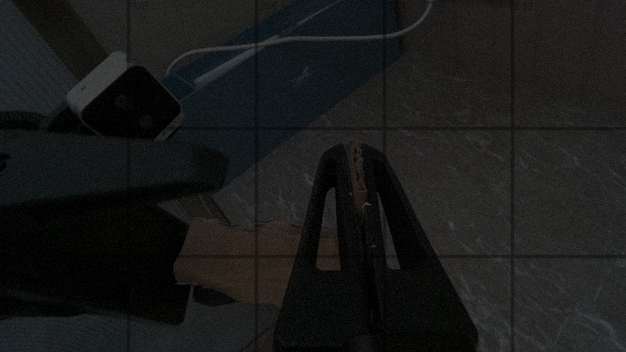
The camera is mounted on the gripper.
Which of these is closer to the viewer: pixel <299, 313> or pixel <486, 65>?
pixel <299, 313>
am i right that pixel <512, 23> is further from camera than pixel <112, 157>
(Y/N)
Y
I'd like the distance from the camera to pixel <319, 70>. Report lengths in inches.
27.0
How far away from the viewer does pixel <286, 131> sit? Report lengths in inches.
27.5
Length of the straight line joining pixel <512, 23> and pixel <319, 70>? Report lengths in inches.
12.8
